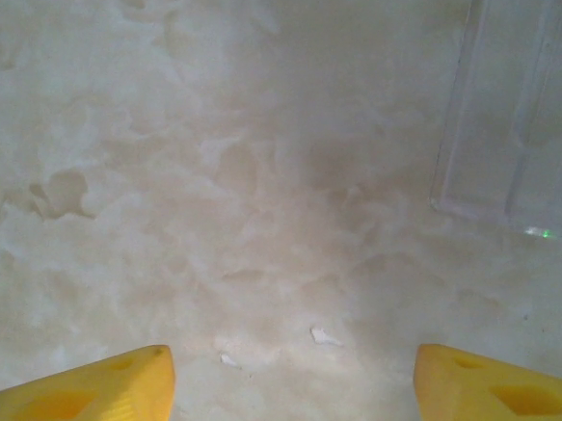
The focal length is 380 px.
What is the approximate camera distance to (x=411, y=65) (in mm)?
157

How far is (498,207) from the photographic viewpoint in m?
0.153

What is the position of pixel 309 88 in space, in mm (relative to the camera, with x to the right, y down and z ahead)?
(13, -54, 170)

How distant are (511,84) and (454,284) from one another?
8.5 centimetres

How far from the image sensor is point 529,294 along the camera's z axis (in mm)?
153

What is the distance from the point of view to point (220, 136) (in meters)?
0.183

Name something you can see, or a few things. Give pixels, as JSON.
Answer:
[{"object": "pale see-through card", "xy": [523, 120]}]

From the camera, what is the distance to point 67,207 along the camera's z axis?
0.212 meters

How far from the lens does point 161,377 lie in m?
0.086

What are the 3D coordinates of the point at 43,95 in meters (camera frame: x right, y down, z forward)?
(-0.128, -0.062, 0.209)

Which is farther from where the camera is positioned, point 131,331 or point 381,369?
point 131,331

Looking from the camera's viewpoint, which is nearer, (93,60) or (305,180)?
(305,180)

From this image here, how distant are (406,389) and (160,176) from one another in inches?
6.20

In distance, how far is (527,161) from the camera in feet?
0.487

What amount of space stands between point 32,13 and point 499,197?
0.815ft

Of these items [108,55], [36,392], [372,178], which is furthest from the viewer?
[108,55]

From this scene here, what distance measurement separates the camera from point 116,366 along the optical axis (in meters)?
0.079

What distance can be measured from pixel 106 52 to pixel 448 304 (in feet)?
0.674
